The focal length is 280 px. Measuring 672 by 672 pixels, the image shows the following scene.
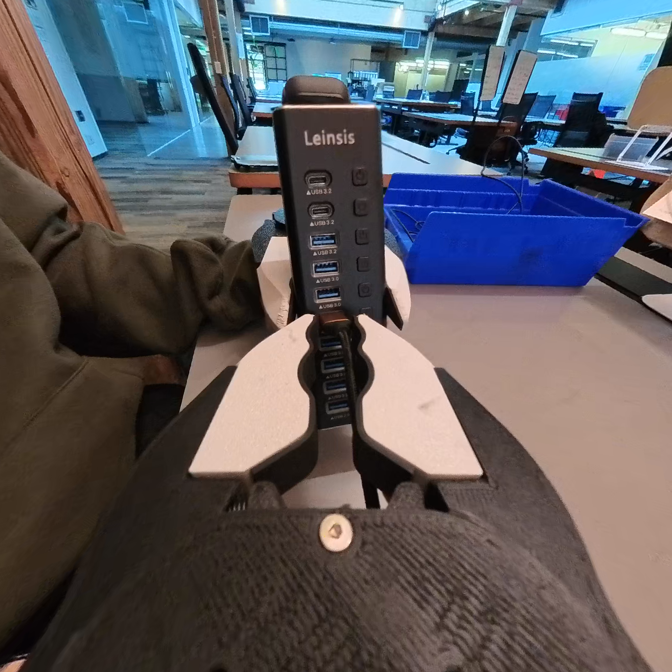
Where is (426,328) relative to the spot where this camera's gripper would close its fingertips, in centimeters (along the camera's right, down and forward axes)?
(10.4, 0.0, 18.2)

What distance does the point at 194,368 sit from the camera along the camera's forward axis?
0.266 metres

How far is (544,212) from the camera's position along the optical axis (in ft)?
1.640

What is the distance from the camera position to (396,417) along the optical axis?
77 mm

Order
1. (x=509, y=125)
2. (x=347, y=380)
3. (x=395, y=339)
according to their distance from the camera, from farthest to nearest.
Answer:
(x=509, y=125) > (x=347, y=380) > (x=395, y=339)

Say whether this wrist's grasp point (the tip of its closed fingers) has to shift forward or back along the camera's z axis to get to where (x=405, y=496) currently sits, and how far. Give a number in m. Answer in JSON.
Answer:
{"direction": "back", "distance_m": 0.086}

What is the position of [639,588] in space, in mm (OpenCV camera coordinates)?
(170, 141, 158)

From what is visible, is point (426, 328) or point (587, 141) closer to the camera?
point (426, 328)

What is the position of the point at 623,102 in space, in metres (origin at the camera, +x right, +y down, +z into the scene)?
(4.300, -3.504, 4.222)

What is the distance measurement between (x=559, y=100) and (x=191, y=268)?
24.017 feet

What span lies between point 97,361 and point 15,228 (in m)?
0.137

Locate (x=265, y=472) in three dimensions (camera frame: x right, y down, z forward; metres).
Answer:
(-0.016, 0.031, 0.065)

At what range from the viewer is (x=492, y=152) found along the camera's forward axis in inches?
125.91

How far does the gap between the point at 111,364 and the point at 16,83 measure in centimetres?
63.3

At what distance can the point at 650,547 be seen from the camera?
17.3cm

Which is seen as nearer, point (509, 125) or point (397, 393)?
point (397, 393)

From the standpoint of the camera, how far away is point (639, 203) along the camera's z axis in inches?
56.17

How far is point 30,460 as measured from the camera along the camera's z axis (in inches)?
6.69

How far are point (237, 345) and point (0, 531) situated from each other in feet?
0.609

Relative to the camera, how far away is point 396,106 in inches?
162.76

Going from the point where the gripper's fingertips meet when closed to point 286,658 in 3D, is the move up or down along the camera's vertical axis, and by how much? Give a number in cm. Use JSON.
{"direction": "down", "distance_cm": 5.1}

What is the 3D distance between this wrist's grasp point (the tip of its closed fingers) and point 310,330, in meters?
0.032

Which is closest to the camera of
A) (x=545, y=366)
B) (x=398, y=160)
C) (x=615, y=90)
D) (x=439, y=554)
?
(x=439, y=554)

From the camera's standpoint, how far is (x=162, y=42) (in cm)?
486.7

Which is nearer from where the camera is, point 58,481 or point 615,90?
point 58,481

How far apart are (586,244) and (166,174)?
4.601 meters

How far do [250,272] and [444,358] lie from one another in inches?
8.52
